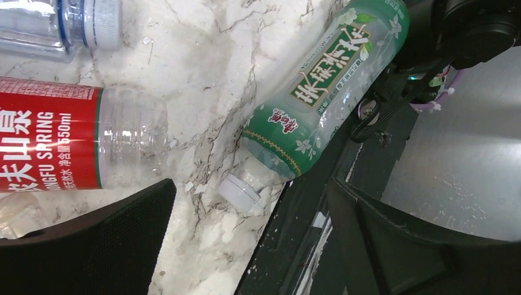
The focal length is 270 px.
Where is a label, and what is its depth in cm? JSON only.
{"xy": [49, 110], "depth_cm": 13.1}
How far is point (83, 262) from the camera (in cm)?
7.3
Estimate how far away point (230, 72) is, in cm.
23.1
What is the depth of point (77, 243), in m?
0.070
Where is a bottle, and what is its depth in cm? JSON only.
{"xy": [292, 125], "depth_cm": 18.7}
